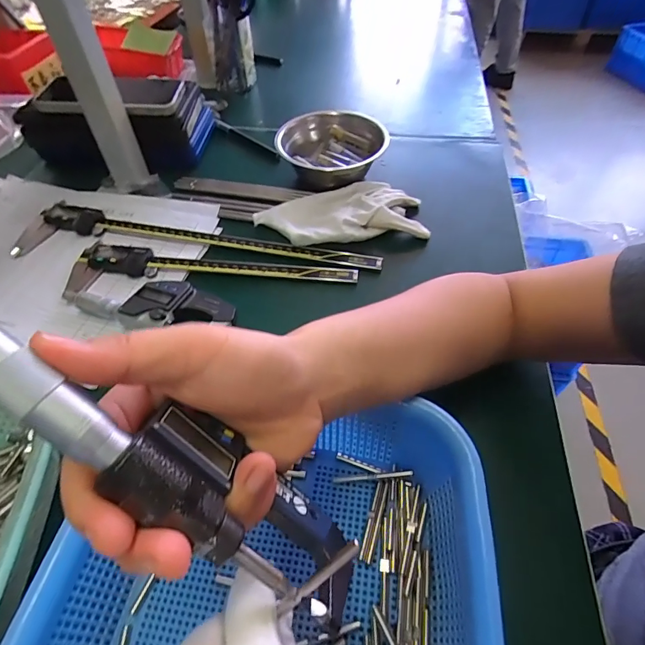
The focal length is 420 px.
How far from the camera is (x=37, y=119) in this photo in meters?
0.469

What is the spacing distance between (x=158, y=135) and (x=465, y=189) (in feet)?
1.180

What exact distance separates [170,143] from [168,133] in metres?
0.012

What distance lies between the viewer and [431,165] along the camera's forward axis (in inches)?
20.95

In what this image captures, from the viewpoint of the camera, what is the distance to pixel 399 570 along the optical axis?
25.0 cm

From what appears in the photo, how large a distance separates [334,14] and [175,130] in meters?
1.113

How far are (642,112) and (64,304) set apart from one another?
237.8 cm

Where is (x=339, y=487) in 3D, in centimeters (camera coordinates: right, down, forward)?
(1.2, 11.2, 28.7)

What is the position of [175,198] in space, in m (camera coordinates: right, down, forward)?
(-0.172, -0.145, 0.494)

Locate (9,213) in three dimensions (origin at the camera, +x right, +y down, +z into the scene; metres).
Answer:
(-0.345, -0.120, 0.466)

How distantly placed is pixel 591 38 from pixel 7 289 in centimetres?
279.0

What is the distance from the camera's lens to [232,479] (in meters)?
0.161

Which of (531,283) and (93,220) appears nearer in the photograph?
(531,283)

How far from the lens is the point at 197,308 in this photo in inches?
14.91

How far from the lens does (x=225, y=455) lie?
170mm

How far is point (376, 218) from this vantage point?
1.428ft

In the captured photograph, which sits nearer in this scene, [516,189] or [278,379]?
[278,379]

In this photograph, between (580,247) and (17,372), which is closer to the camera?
(17,372)

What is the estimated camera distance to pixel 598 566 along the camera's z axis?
0.363 meters

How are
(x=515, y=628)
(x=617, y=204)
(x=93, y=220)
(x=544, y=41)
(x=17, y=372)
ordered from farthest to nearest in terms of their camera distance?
(x=544, y=41) → (x=617, y=204) → (x=93, y=220) → (x=515, y=628) → (x=17, y=372)

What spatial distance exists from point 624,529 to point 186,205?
0.558 m

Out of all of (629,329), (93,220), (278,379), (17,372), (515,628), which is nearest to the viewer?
(17,372)

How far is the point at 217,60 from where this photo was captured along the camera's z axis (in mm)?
636
